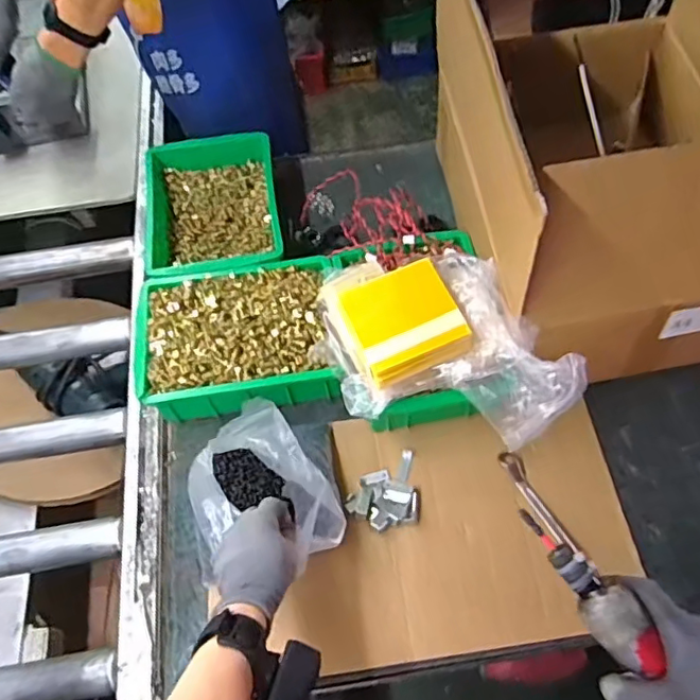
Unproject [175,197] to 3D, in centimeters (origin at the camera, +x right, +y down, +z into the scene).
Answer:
(-25.6, -22.1, 92.9)

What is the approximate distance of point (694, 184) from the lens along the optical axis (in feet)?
1.734

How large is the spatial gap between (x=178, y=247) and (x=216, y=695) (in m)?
0.636

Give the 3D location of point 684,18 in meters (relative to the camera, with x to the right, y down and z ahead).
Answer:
(0.437, -0.429, 0.798)

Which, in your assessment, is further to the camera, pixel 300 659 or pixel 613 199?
pixel 613 199

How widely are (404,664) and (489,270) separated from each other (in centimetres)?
42.3

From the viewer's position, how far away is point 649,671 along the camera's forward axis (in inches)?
15.23

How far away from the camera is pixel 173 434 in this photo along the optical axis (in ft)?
2.492

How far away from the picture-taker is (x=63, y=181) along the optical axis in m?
1.031

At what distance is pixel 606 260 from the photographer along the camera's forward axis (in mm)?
571

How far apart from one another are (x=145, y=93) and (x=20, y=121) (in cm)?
21.0

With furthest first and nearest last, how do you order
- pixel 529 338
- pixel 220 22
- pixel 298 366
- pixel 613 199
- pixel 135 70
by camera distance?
pixel 135 70 > pixel 220 22 > pixel 298 366 > pixel 529 338 > pixel 613 199

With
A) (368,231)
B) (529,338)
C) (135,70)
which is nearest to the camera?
(529,338)

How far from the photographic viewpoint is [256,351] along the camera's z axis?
0.708m

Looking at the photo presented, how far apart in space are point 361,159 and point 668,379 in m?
0.567

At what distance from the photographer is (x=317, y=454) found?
677 millimetres

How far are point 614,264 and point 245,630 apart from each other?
46.5cm

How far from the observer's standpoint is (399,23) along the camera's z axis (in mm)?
2152

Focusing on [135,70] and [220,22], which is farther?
[135,70]

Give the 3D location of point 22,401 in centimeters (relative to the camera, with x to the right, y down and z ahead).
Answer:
(-56.9, 9.4, 108.1)

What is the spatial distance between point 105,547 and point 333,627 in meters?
0.303

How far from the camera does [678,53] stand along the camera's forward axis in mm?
827

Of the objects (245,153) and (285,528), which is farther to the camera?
(245,153)
